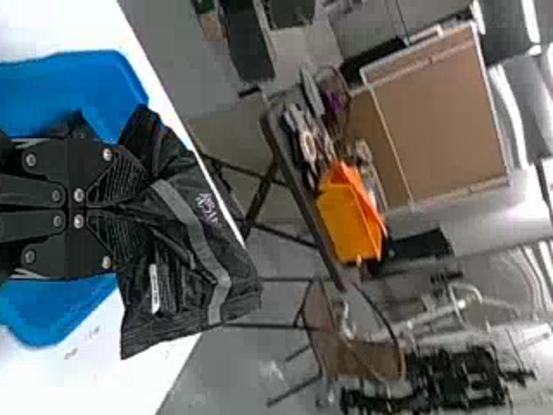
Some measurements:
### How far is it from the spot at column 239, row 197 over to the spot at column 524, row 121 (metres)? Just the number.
3.222

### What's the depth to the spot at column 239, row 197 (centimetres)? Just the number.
238.1

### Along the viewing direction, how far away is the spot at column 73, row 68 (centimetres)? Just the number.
43.9

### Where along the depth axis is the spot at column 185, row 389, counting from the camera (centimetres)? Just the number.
160.1

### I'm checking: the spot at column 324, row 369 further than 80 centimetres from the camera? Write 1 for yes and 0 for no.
1

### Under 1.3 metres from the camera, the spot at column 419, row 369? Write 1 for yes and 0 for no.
0

